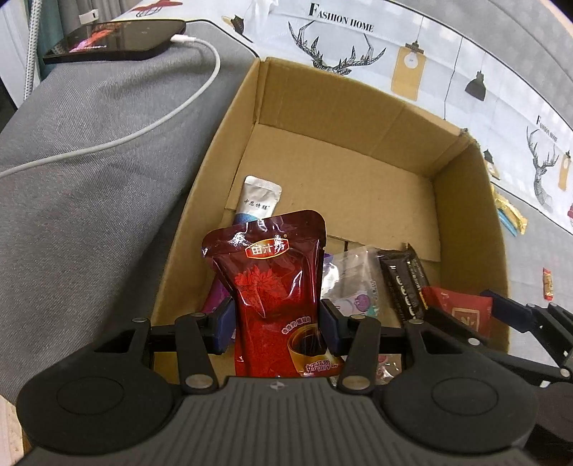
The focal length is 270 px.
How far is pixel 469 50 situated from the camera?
0.339 m

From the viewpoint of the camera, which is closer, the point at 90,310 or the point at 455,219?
the point at 90,310

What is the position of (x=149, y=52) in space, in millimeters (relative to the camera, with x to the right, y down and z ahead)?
(-109, -156, 162)

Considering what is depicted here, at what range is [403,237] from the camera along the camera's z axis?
11.64 inches

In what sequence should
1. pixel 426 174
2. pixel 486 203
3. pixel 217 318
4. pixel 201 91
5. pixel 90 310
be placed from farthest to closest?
1. pixel 426 174
2. pixel 486 203
3. pixel 201 91
4. pixel 90 310
5. pixel 217 318

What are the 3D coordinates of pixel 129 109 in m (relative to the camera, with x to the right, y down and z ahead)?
(-0.107, -0.092, 0.152)

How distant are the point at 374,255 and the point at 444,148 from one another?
0.171 m

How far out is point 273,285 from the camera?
14.7 cm

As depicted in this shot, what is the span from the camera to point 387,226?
0.976 ft

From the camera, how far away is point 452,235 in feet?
0.915

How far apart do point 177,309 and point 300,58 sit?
474mm

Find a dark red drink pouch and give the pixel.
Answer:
[272,287]

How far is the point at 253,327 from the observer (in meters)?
0.143

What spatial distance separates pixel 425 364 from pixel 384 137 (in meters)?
0.300

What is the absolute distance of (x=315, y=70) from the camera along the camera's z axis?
9.40 inches

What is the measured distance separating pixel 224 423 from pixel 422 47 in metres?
0.605

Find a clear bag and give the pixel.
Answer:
(351, 283)

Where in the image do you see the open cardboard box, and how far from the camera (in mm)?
(358, 90), 248 mm

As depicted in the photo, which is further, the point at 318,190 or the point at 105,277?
the point at 318,190

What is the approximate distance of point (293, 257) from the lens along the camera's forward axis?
15.1cm
